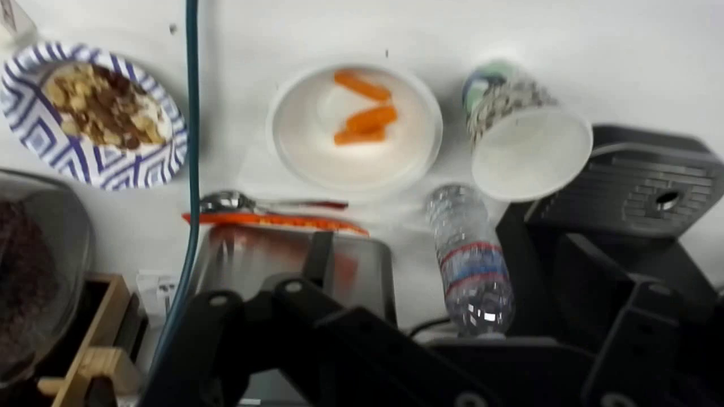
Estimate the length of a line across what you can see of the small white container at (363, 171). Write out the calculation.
Physical size ≈ 15.5 cm
Edges: (266, 122), (441, 138)
Apparent size = √((441 − 266)² + (138 − 122)²) = 176 px
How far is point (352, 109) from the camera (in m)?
0.39
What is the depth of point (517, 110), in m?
0.29
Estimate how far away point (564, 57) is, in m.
0.36
